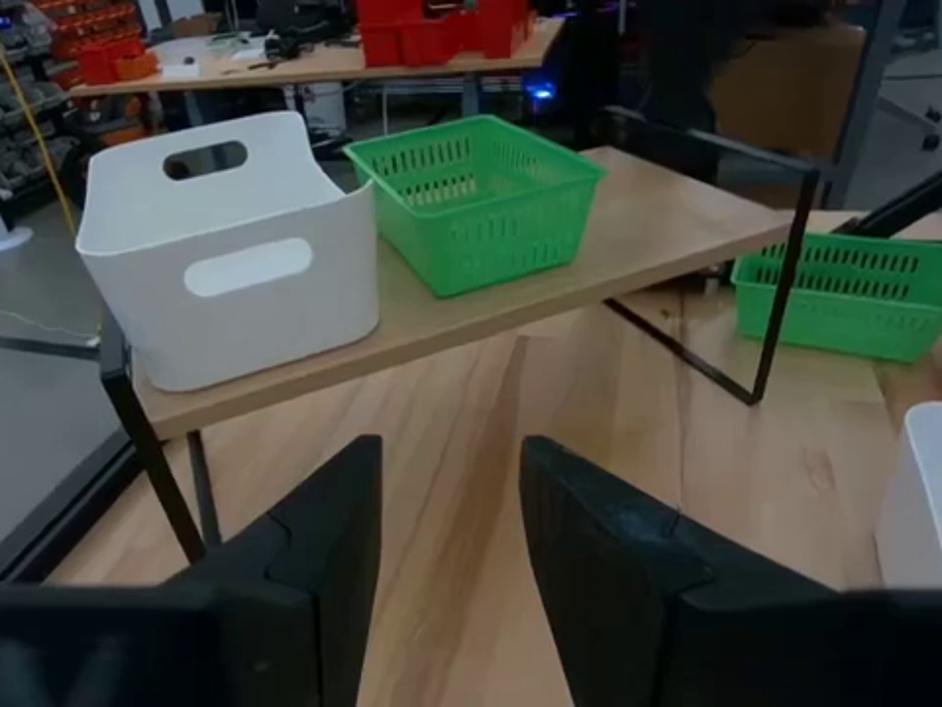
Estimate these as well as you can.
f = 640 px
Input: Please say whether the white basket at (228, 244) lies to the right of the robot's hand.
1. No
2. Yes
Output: 1.
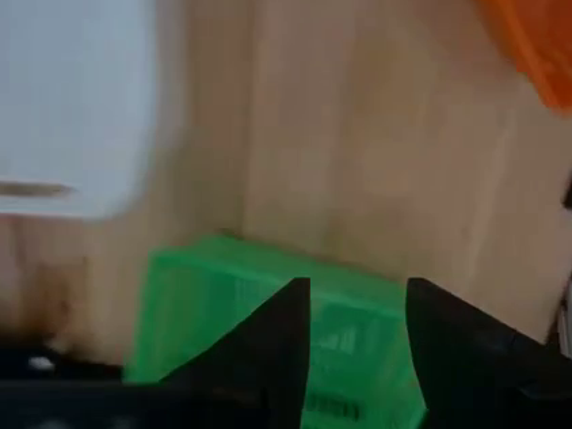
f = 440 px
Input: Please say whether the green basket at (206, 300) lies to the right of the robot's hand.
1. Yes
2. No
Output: 2.
